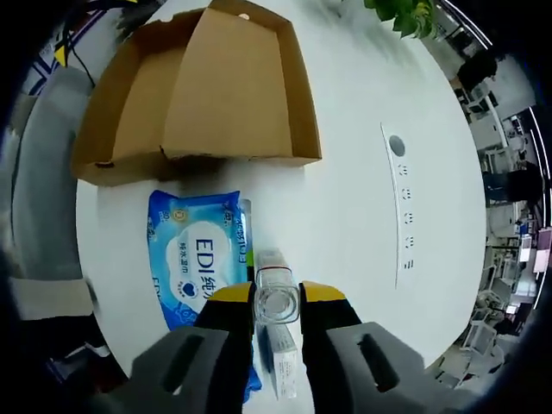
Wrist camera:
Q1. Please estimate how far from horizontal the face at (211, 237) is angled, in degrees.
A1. approx. 2 degrees

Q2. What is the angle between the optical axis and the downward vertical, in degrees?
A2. approx. 9 degrees

